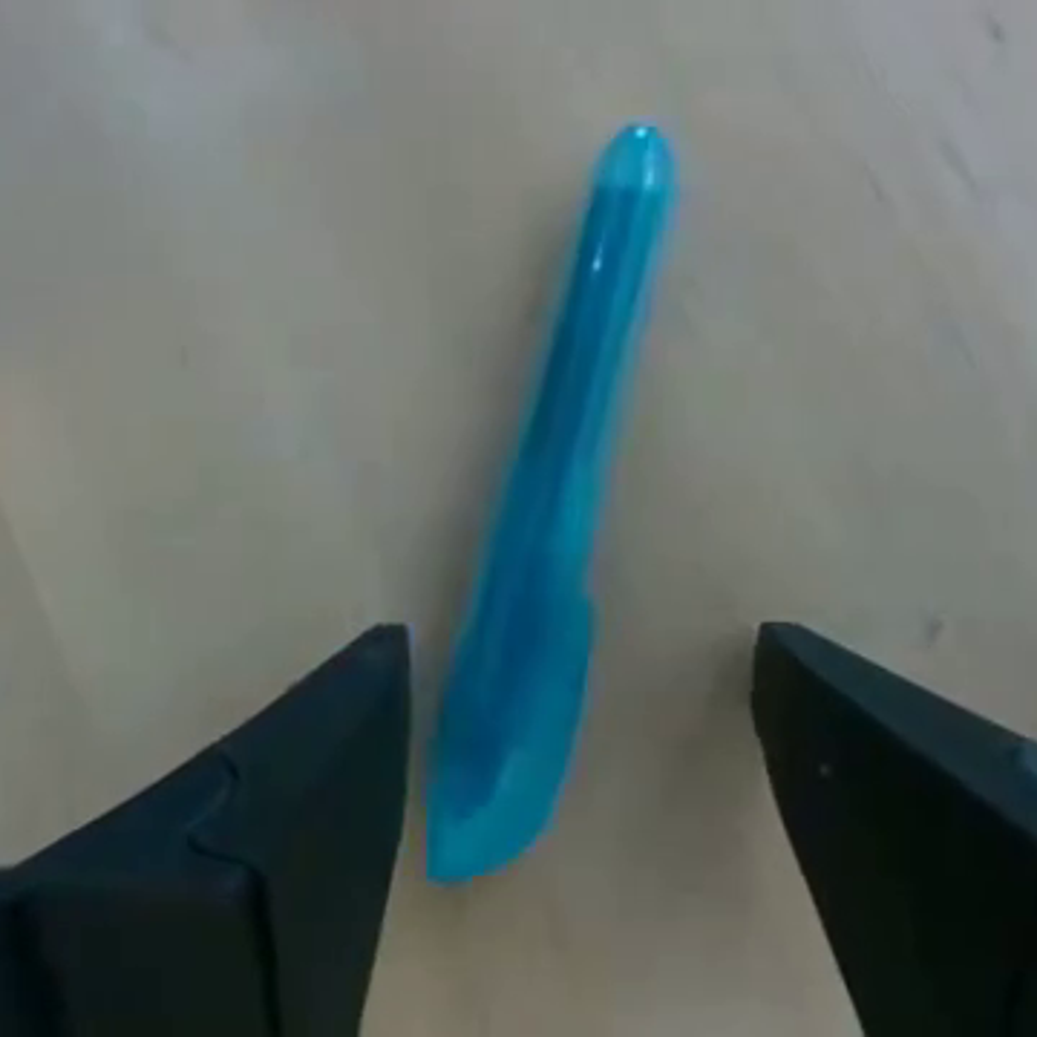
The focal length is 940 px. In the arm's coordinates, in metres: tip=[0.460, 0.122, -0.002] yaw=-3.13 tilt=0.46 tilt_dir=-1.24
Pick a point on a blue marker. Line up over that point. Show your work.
Blue marker: pixel (522, 649)
Where the gripper would land: (603, 671)
Offset right in the image ≈ -0.008 m
Offset up in the image ≈ 0.002 m
Image right, in the arm's axes = (cos(yaw), sin(yaw)) = (cos(-3.13), sin(-3.13)) = (-1.000, -0.012)
Image up, in the arm's axes = (-sin(yaw), cos(yaw)) = (0.012, -1.000)
Move = offset right · image right + offset up · image up = -0.008 · (-1.000, -0.012) + 0.002 · (0.012, -1.000) = (0.008, -0.002) m
Goal = tip + move = (0.460, 0.122) + (0.008, -0.002) = (0.468, 0.120) m
Length of the move = √(0.008² + (-0.002)²) = 0.008 m
Lined up before moving (within 0.02 m)? 0.008 < 0.02, so yes
